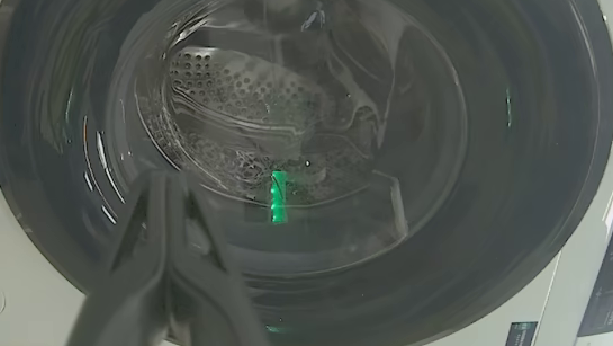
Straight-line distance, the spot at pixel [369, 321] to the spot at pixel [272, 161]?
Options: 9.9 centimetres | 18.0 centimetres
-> 18.0 centimetres
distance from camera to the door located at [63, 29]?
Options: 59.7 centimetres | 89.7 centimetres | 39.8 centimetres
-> 39.8 centimetres
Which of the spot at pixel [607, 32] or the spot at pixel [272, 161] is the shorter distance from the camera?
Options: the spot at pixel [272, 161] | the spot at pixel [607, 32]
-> the spot at pixel [607, 32]
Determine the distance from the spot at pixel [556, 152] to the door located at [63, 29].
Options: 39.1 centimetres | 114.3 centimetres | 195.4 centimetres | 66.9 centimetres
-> 39.1 centimetres
